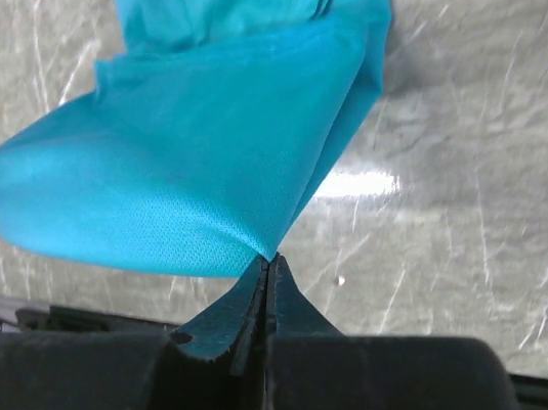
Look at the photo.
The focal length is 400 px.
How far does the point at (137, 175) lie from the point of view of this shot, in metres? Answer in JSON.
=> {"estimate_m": 0.187}
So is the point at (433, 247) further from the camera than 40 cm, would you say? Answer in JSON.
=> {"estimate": false}
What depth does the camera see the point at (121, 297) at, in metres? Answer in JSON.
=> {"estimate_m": 0.502}
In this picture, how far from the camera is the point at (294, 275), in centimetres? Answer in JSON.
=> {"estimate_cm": 37.0}
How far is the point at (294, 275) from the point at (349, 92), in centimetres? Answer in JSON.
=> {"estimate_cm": 18.0}
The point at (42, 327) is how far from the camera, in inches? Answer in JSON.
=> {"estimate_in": 23.2}
